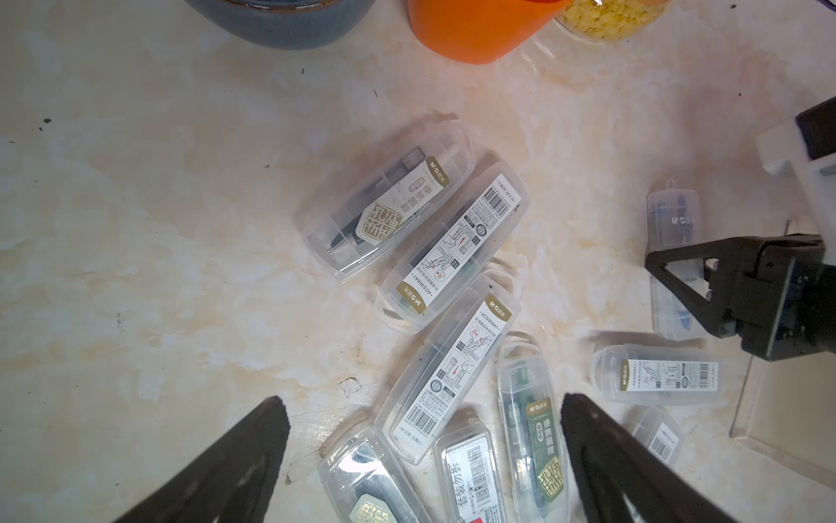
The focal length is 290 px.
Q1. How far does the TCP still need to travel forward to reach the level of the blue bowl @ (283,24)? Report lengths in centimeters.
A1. 11.4cm ahead.

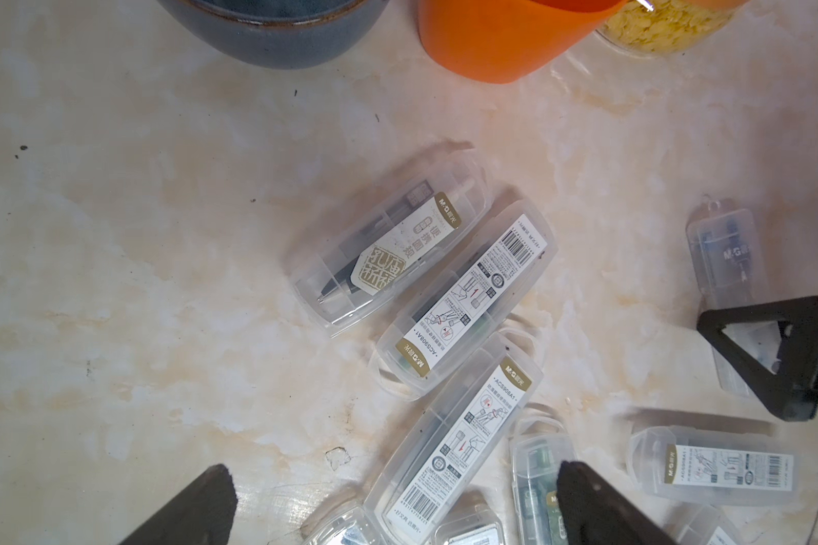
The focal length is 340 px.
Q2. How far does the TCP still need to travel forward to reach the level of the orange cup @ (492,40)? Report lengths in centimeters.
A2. 15.3cm ahead.

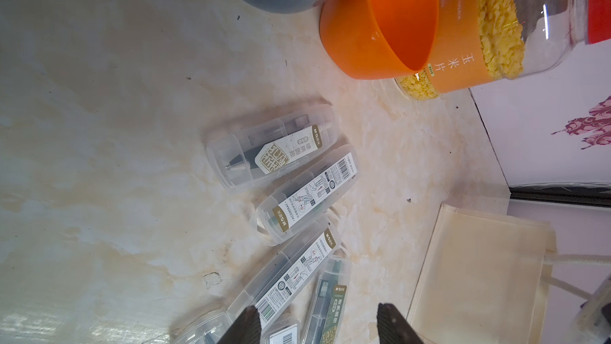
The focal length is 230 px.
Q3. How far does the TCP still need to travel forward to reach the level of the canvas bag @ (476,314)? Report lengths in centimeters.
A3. 16.1cm ahead.

